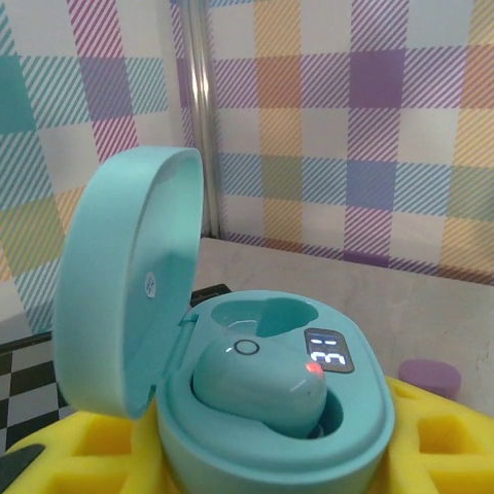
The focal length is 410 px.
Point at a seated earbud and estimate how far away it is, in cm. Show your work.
Position in the image: (253, 378)
Edges: (200, 358), (324, 403)
Apparent size = sqrt((324 - 200)**2 + (403 - 358)**2) = 132 px
Actual size ~ 2.1 cm
Distance = focal length * actual size / apparent size = 410 * 2.1 / 132 = 6.5 cm
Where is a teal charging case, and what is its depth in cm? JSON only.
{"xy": [139, 362], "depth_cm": 7.1}
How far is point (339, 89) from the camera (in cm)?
68.9
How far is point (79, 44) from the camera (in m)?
0.563
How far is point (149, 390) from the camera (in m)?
0.067
